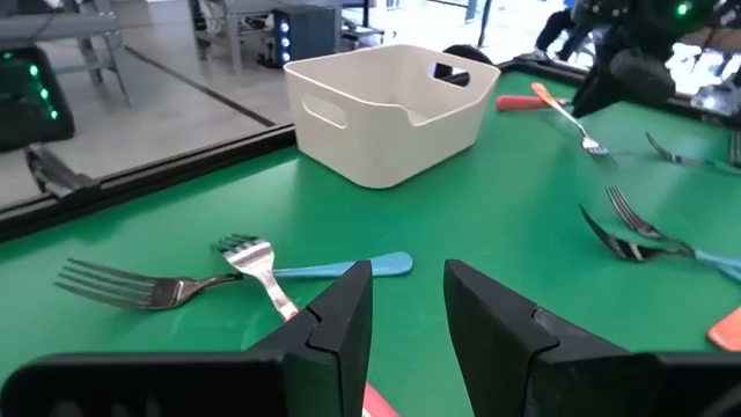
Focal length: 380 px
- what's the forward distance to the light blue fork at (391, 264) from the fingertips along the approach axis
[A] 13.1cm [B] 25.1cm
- A
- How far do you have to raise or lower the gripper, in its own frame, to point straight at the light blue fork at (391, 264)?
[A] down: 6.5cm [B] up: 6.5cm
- A
